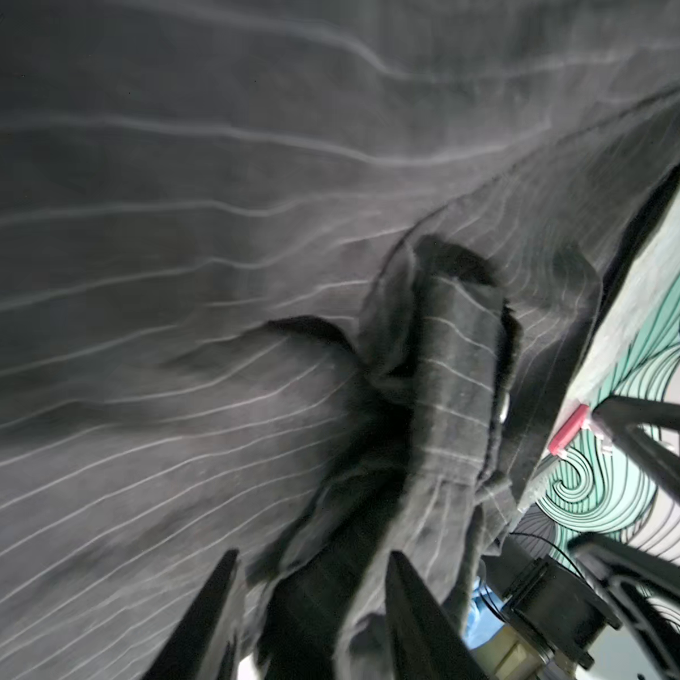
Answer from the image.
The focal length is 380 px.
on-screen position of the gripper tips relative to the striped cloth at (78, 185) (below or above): Below
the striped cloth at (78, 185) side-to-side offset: Left 3 centimeters
